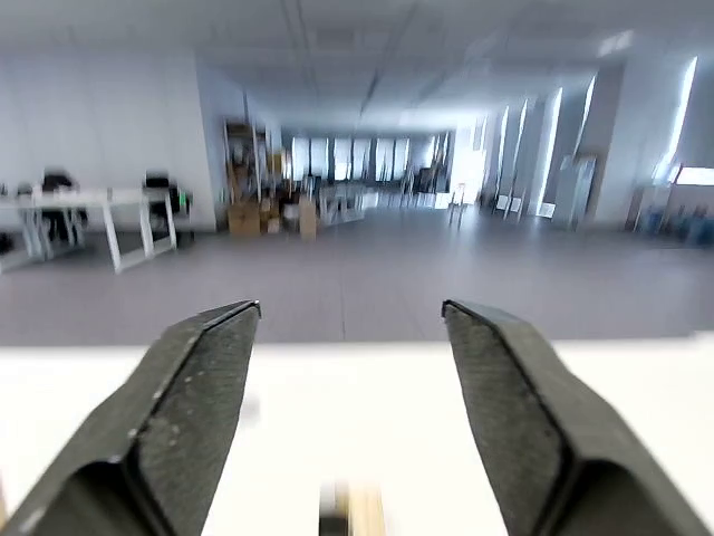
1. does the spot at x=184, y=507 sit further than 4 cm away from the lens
Yes.
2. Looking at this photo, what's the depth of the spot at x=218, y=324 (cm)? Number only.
7.8
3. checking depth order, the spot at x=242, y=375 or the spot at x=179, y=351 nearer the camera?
spot at x=179, y=351
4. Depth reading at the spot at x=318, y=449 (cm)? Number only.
36.1
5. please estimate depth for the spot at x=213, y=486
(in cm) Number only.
7.3
